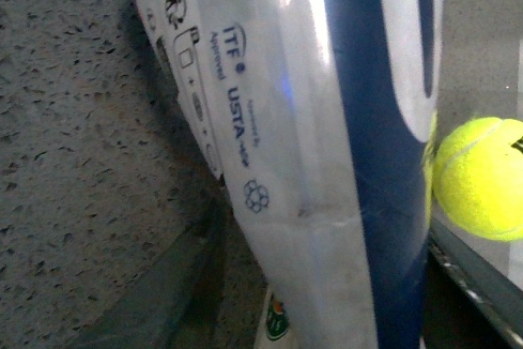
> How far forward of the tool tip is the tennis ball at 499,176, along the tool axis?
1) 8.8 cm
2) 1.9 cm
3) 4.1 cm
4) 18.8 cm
1
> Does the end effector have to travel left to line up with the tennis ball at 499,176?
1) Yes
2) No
2
